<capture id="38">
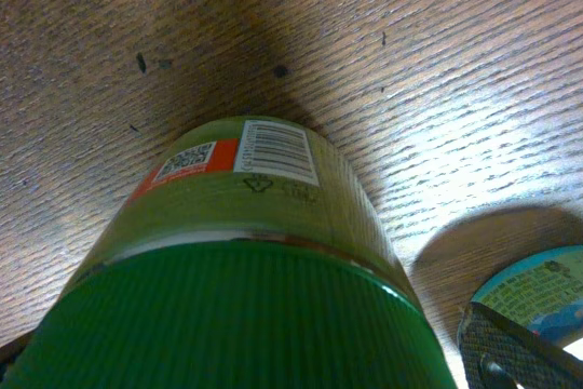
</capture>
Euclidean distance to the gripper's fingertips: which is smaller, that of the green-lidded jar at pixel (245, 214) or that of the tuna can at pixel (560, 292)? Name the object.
The green-lidded jar.
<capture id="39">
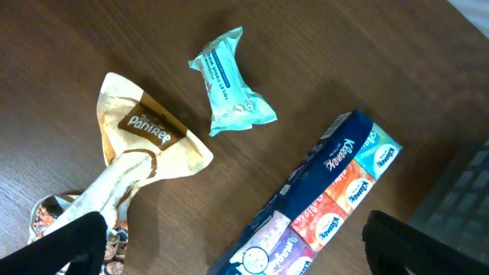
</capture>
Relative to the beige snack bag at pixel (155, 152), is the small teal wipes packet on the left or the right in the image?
Right.
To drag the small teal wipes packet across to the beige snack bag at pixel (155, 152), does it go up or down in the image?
Down.
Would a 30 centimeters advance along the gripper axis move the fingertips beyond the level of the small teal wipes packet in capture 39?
Yes.
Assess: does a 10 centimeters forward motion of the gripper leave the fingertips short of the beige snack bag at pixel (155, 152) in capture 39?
Yes.
